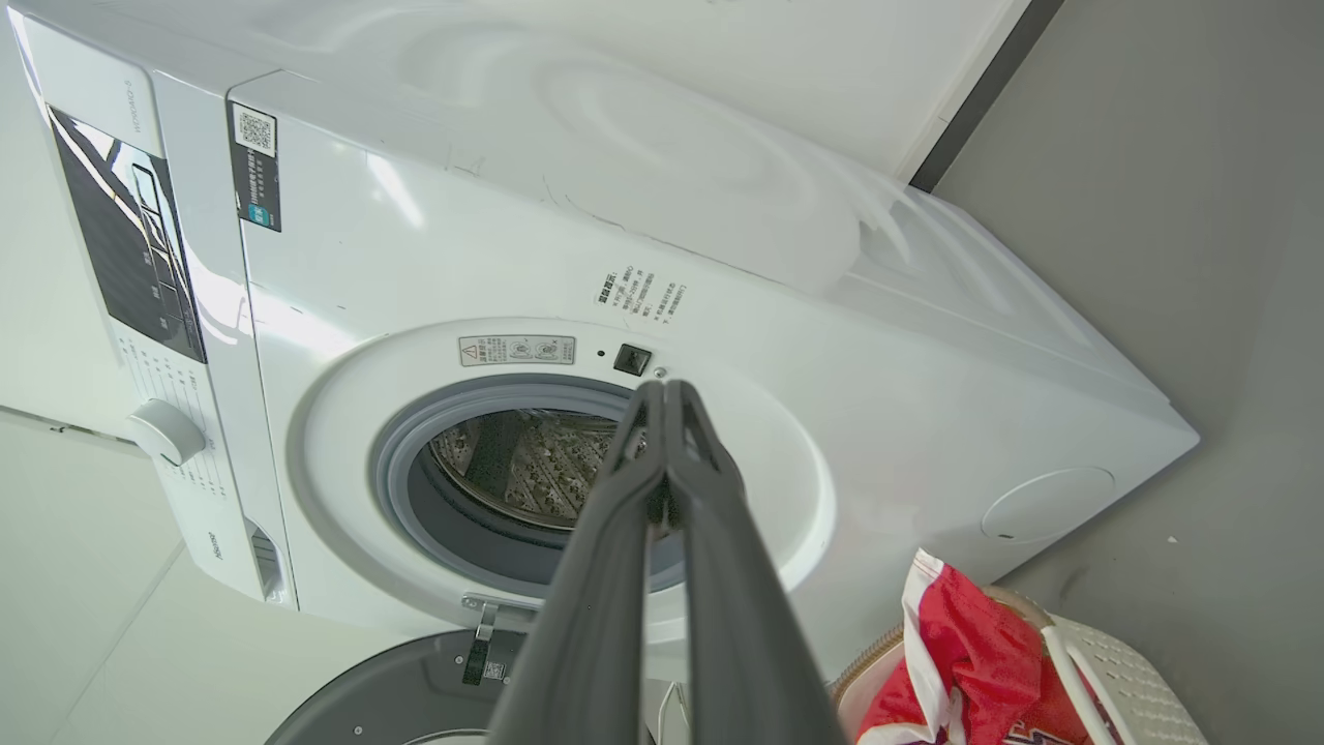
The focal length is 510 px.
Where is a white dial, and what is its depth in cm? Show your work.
Position in the image: (166, 428)
Endpoints: (139, 407), (190, 458)
Size in pixels = sqrt((190 - 139)**2 + (458 - 407)**2) = 72 px
Actual size ~ 5.4 cm
Depth = focal length * actual size / size in pixels = 510 * 5.4 / 72 = 38.2 cm
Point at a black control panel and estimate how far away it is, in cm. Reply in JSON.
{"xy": [114, 238], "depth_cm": 29.5}
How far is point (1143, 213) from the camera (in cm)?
51.2
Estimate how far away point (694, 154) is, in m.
0.45
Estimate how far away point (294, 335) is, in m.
0.33
